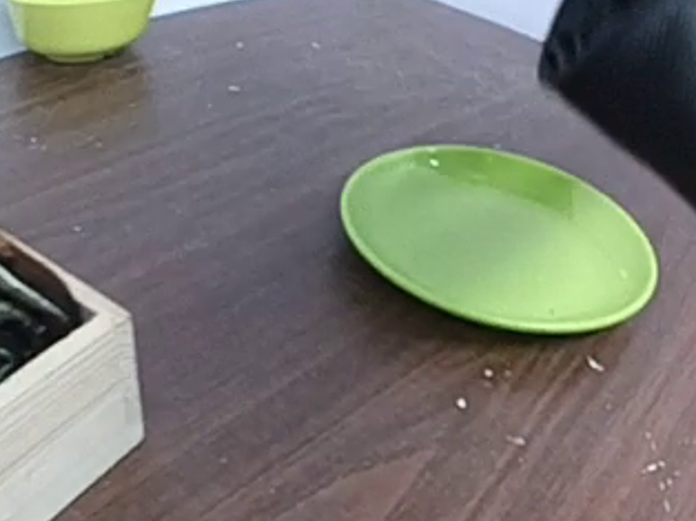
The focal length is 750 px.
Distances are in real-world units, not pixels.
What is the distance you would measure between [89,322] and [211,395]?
6.8 cm

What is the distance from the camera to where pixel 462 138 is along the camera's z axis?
1.498 feet

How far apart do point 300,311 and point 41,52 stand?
1.039 ft

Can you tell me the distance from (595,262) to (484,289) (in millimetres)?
64

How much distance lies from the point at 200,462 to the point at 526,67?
1.552ft

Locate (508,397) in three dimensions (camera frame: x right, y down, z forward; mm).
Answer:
(61, 51, 273)

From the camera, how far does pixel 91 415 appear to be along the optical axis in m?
0.209

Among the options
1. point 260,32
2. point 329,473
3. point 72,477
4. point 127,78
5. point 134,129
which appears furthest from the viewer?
point 260,32

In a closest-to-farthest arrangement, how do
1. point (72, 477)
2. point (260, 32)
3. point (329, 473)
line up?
point (72, 477), point (329, 473), point (260, 32)

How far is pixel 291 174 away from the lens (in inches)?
15.50

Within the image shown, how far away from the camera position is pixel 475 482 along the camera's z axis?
0.783 feet

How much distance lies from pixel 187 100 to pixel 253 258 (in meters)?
0.175

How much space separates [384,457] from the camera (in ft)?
0.797

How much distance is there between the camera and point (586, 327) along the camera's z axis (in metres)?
0.286

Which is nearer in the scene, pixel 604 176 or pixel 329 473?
pixel 329 473

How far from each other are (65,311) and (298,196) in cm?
18.5

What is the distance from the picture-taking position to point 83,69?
0.491 meters

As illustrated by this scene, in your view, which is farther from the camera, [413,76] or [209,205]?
[413,76]

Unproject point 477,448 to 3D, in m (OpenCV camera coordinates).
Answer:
(0.045, 0.065, 0.250)

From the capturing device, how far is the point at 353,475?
0.236 m

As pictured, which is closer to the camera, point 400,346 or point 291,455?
point 291,455

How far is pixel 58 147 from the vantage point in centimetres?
39.5

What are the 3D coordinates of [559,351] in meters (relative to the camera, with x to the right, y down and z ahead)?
(0.088, 0.037, 0.300)
